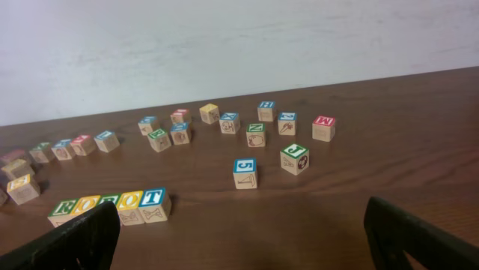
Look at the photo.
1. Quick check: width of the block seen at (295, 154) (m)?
0.039
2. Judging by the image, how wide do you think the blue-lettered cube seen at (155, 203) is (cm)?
4.1
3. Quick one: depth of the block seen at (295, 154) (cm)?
33.9
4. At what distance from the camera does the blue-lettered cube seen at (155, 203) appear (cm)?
29.7
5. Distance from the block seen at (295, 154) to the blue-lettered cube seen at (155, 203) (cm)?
19.5
